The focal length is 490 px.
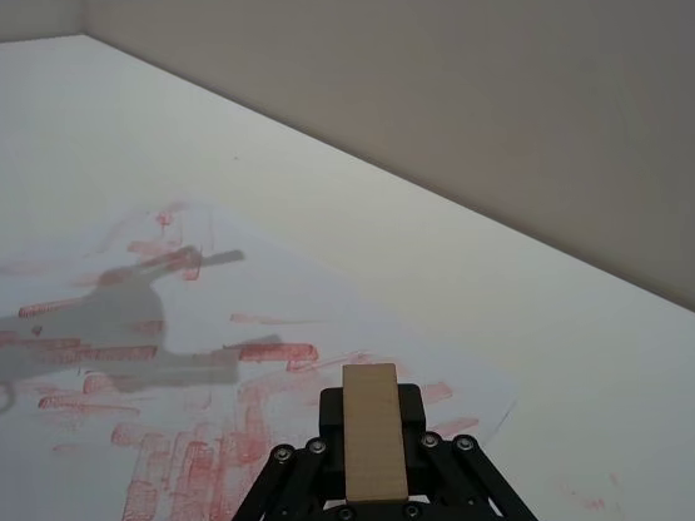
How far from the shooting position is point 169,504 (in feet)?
0.651

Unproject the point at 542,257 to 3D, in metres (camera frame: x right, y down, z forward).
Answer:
(0.147, -0.002, 0.365)

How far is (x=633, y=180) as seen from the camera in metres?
0.342

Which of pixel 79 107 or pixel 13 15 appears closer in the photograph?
pixel 79 107

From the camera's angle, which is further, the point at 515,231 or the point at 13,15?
the point at 13,15

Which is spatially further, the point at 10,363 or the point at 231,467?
the point at 10,363

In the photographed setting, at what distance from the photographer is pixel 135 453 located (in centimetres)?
21.5

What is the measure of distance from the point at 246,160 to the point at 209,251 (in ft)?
0.465

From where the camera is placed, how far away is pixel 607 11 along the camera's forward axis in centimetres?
31.6

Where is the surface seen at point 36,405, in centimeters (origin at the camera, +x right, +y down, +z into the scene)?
(-14.6, 6.8, 23.2)

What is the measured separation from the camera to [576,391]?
10.36 inches

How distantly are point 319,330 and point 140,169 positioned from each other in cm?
23.9

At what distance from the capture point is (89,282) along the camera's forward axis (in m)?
0.303

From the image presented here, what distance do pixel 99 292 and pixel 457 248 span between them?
0.793 ft

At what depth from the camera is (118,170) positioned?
0.415 meters

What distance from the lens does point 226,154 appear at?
45.5 cm

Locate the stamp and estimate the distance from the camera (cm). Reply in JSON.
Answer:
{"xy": [371, 438], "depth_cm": 13.8}

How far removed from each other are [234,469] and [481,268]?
8.42 inches
